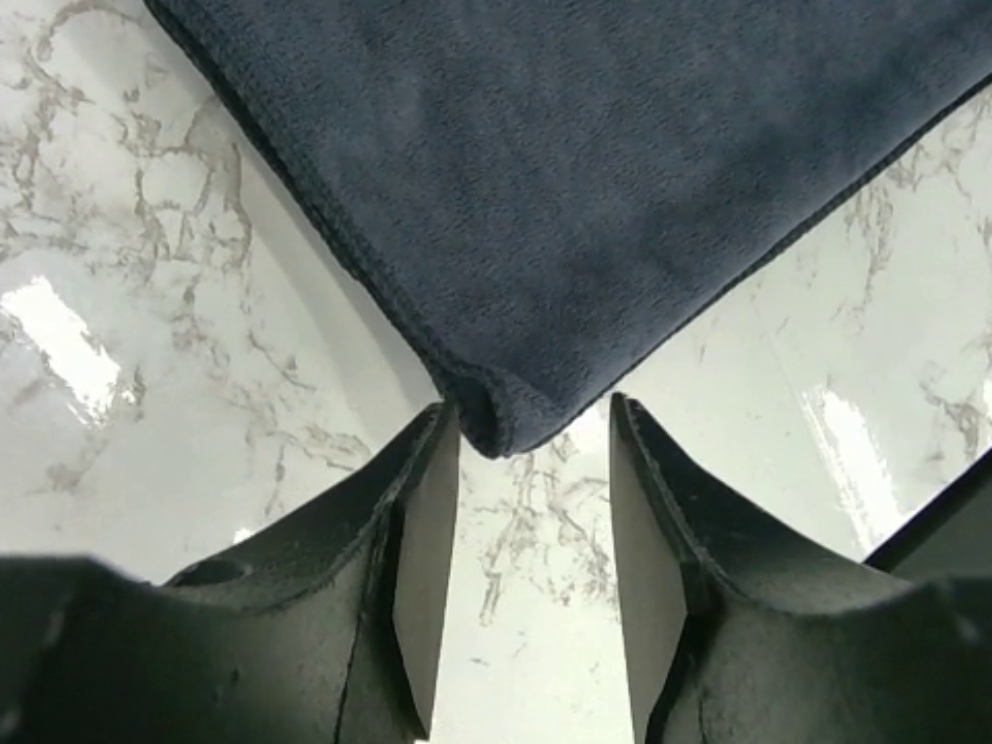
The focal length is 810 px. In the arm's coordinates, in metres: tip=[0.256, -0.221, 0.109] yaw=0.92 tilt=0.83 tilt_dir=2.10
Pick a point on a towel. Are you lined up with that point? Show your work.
Towel: pixel (556, 67)
Spot straight below the gripper: (421, 351)
Gap right in the picture ≈ 0.043 m
Gap up in the picture ≈ 0.079 m
Picture right, in the arm's axes = (cos(yaw), sin(yaw)) = (cos(0.92), sin(0.92)) = (0.606, 0.796)
Picture up, in the arm's axes = (-sin(yaw), cos(yaw)) = (-0.796, 0.606)
Move = gap right × picture right + gap up × picture up = 0.043 × (0.606, 0.796) + 0.079 × (-0.796, 0.606) = (-0.037, 0.082) m
New position = tip + move = (0.256, -0.221) + (-0.037, 0.082) = (0.219, -0.139) m
Distance to move = √((-0.037)² + 0.082²) = 0.090 m
Lined up (within 0.02 m)? 0.090 ≥ 0.02, so no
